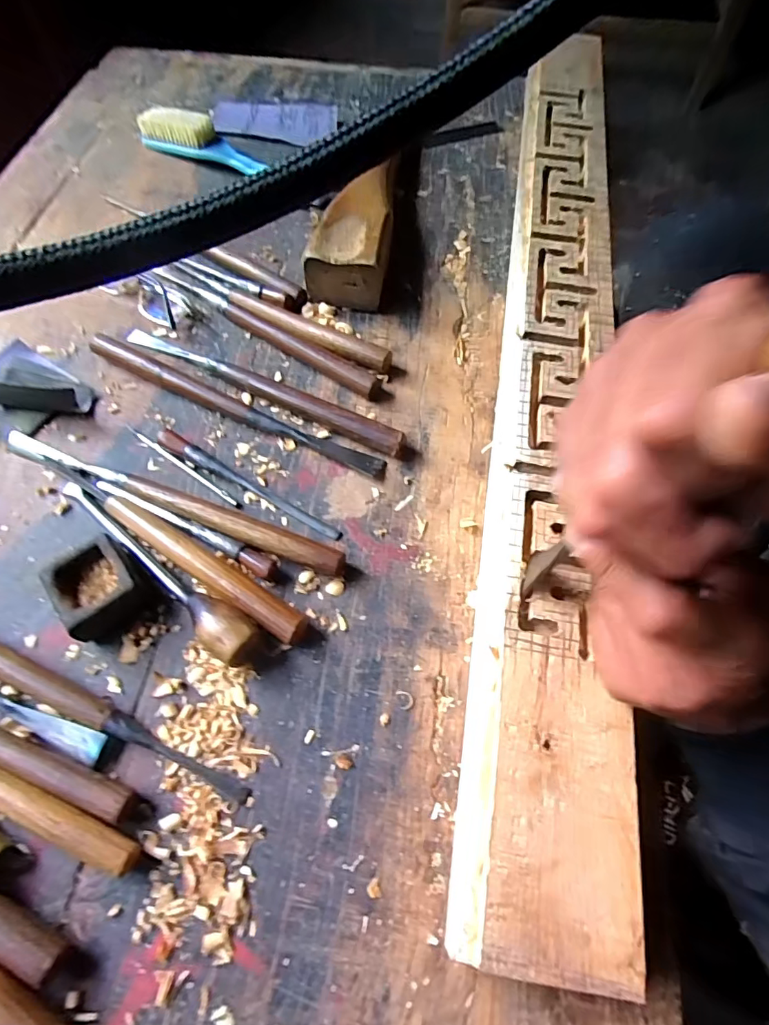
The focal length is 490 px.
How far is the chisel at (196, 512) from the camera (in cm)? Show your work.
Endpoints: (6, 442), (344, 565)
True span: about 24.4 cm
Span in pixels = sqrt((344 - 6)^2 + (565 - 442)^2) = 360 px
Distance from the camera = focal length * true span / span in pixels = 490 * 24.4 / 360 = 33.2 cm
